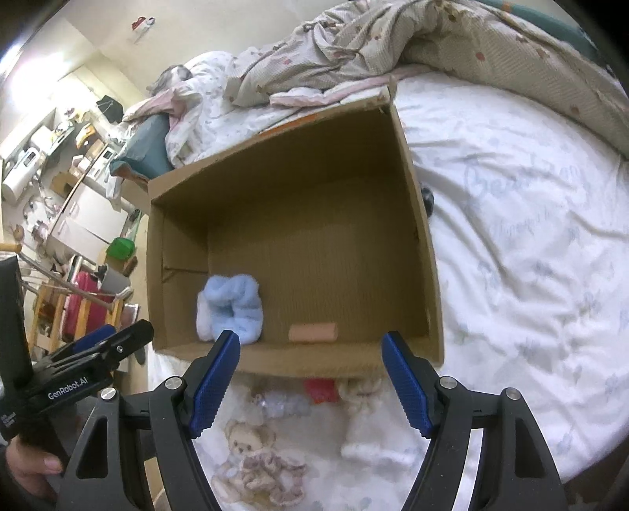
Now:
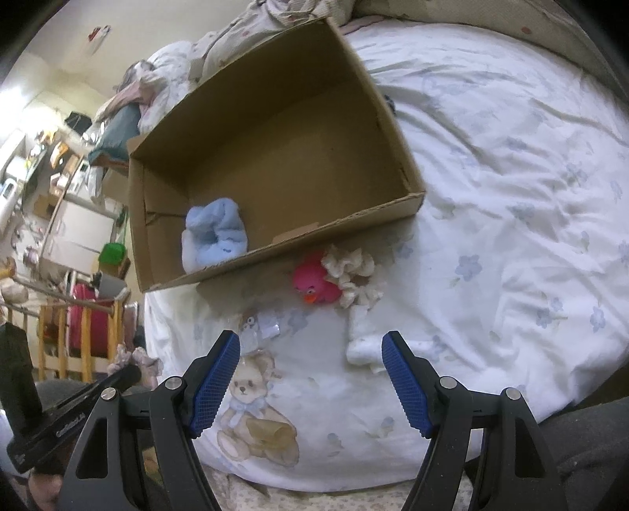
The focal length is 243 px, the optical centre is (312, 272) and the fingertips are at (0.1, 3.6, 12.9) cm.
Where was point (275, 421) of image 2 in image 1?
[268, 482]
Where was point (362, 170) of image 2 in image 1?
[388, 280]
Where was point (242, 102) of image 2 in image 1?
[278, 172]
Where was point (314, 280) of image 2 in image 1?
[325, 390]
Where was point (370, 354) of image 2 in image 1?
[363, 456]
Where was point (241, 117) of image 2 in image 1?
[275, 185]
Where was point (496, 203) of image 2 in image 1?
[506, 337]
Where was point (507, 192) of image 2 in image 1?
[520, 323]
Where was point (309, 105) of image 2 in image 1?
[348, 188]
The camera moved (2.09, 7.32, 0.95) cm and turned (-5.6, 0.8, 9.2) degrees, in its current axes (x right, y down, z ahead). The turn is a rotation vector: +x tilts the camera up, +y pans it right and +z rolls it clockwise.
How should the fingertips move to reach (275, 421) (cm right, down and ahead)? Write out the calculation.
In image 1: (268, 482)
Lens distortion: too large to triangulate
Depth by eye ≈ 20.1 cm
Right of the camera ≈ -3.6 cm
Down from the camera ≈ 14.4 cm
From the fingertips = (right, down, depth) − fingertips = (-3.6, 14.4, 20.1) − (0.1, 3.6, 12.9) = (-3.7, 10.8, 7.2) cm
Would closing now pinch that exact spot? no
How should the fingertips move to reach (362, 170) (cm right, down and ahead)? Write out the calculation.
In image 1: (388, 280)
Lens distortion: too large to triangulate
Depth by eye ≈ 21.9 cm
Right of the camera ≈ 4.9 cm
Down from the camera ≈ -10.1 cm
From the fingertips = (right, down, depth) − fingertips = (4.9, -10.1, 21.9) − (0.1, 3.6, 12.9) = (4.8, -13.7, 9.0) cm
Would closing now pinch that exact spot? no
